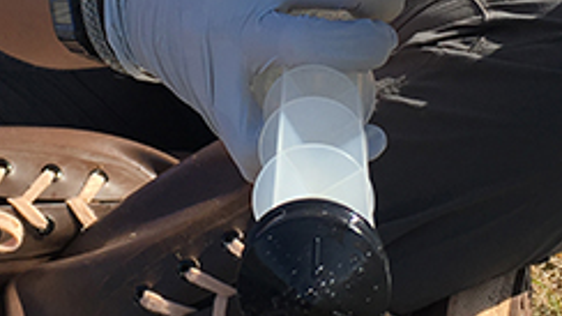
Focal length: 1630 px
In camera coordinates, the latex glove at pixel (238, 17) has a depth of 27 in.
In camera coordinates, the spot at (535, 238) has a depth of 33 in.
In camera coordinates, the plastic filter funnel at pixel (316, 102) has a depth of 25 in.
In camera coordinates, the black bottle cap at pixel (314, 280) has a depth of 22 in.
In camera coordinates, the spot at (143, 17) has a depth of 29 in.
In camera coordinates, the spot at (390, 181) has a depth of 33 in.
